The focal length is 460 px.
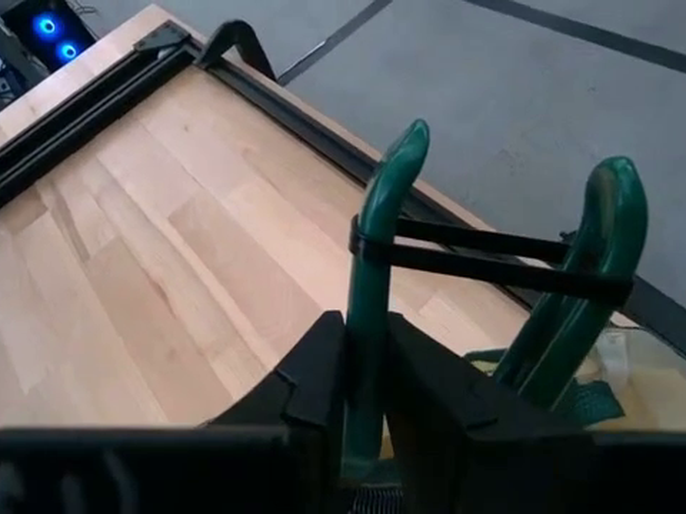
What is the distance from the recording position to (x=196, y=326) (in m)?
0.38

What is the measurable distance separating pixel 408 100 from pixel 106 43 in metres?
1.18

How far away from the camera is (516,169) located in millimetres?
1392

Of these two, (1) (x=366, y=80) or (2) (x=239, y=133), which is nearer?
(2) (x=239, y=133)

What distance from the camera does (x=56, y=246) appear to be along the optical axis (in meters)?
0.47

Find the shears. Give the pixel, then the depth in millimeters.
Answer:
(365,336), 96 millimeters

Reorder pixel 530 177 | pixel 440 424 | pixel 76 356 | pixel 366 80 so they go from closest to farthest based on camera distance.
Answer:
1. pixel 440 424
2. pixel 76 356
3. pixel 530 177
4. pixel 366 80

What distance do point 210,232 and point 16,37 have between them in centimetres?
190.2

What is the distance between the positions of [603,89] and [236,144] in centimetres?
140.6

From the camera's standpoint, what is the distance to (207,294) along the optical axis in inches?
15.51

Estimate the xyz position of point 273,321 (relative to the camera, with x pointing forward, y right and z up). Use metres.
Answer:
(0.367, -0.055, -0.052)

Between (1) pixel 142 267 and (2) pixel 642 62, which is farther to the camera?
(2) pixel 642 62

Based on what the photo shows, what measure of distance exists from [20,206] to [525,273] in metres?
0.59

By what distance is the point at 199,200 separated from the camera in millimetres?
452

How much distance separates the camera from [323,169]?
17.12 inches

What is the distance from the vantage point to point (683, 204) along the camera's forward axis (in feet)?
4.00

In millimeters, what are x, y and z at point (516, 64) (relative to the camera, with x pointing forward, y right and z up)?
(1606, 594, 659)

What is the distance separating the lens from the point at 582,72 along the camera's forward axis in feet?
4.99
